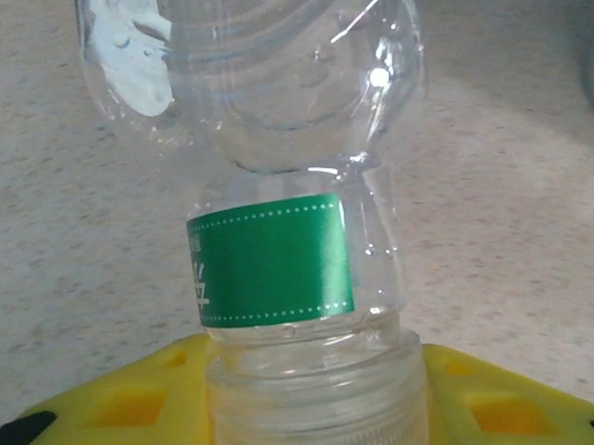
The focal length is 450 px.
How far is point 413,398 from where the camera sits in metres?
0.074

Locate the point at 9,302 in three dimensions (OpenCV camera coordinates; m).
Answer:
(-0.150, 0.042, 0.240)

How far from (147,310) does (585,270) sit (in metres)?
0.256

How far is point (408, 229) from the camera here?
0.273 metres

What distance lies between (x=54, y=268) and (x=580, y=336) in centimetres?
29.4

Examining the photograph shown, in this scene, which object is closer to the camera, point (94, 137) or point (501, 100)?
point (94, 137)

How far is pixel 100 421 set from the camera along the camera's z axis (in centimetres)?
6.5

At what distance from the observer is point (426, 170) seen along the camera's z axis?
296mm

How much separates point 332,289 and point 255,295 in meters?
0.012

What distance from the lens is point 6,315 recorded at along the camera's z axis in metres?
0.236

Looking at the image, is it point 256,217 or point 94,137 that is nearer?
point 256,217

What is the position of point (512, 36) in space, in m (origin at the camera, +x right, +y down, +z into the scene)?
(0.185, -0.160, 0.370)

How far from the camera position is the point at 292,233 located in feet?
0.235

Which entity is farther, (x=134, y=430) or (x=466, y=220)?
(x=466, y=220)

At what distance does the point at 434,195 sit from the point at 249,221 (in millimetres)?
235

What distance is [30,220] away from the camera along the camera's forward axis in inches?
10.34

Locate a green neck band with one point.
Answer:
[272,261]

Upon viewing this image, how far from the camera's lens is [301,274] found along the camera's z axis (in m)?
0.071
